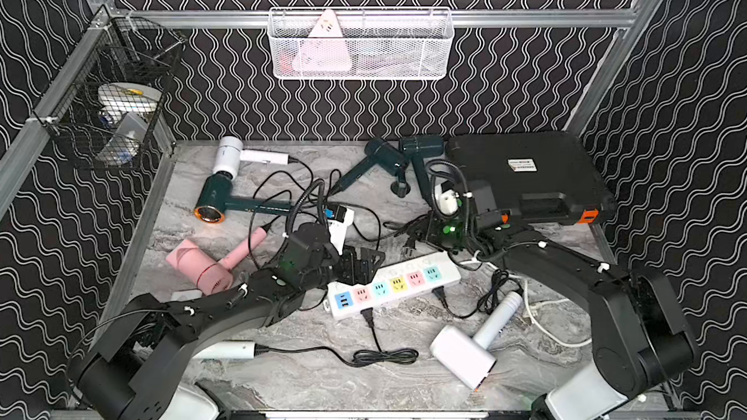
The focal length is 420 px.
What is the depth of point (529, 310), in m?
0.874
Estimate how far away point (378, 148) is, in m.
1.142
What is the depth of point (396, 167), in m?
1.103
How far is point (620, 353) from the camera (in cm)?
46.5
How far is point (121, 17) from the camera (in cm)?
92.8
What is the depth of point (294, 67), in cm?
91.5
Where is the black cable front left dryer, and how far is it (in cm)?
(382, 354), 83.6 cm
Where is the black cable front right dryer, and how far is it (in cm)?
(490, 299), 92.3 cm
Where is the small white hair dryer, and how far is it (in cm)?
(229, 152), 113.8 cm
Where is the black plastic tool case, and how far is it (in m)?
(551, 170), 1.075 m
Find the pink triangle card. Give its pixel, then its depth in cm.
(325, 47), 93.3 cm
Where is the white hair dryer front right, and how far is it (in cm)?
(465, 356), 81.2 cm
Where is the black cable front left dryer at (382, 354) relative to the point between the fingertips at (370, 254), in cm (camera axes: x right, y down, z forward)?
2.3, 19.8, -2.3
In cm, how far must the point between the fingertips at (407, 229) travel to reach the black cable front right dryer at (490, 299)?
24.0
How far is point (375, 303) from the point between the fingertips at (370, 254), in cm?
12.4
